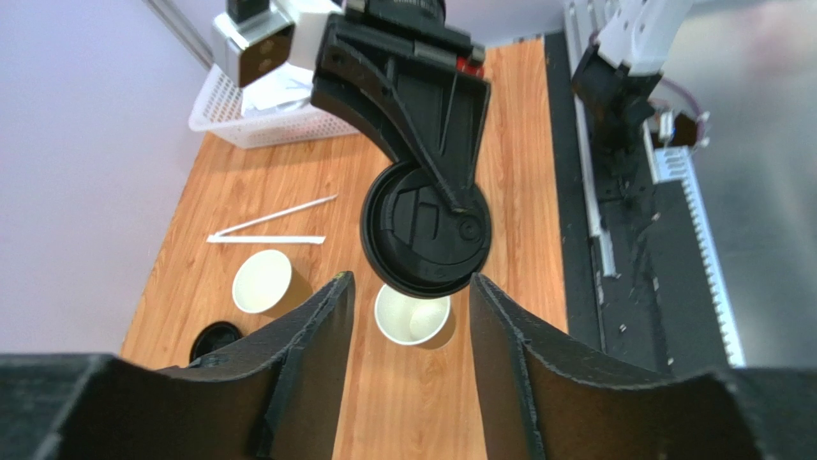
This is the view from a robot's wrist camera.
estimated width of the black lid located at (x=426, y=243) - 9 cm
the black lid located at (x=426, y=243) depth estimate - 25 cm
